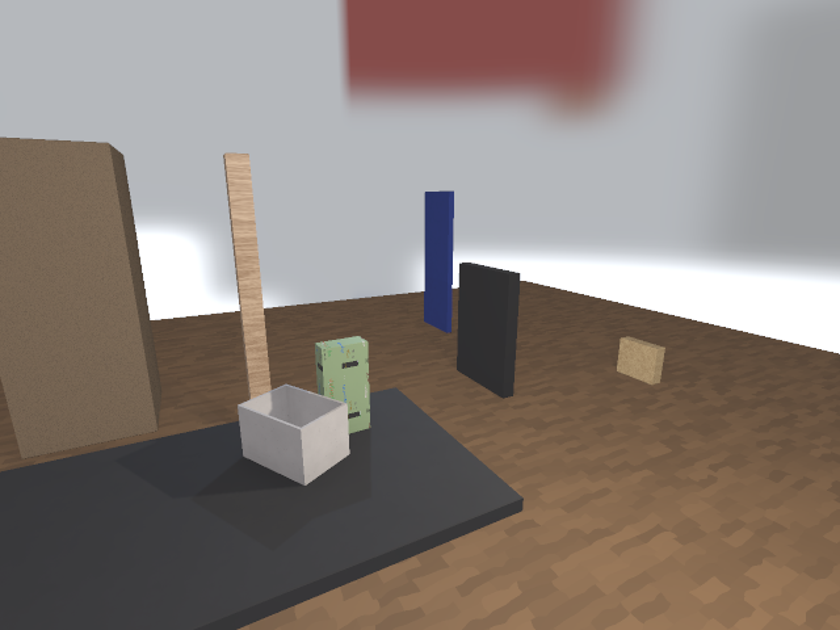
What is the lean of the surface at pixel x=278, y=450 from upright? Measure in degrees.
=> 0 degrees
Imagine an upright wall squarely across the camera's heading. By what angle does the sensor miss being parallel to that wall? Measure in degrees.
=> 15 degrees
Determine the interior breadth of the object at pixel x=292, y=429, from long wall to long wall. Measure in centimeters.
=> 10.9 centimetres
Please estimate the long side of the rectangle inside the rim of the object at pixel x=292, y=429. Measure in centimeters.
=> 16.4 centimetres
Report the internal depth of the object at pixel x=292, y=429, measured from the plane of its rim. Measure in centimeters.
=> 10.6 centimetres
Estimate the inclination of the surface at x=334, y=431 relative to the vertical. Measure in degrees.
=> 0 degrees
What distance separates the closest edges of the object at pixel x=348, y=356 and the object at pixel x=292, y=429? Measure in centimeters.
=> 1.4 centimetres
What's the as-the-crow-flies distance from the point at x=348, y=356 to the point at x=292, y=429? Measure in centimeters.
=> 20.1 centimetres
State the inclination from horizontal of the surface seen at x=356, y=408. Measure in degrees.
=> 90 degrees
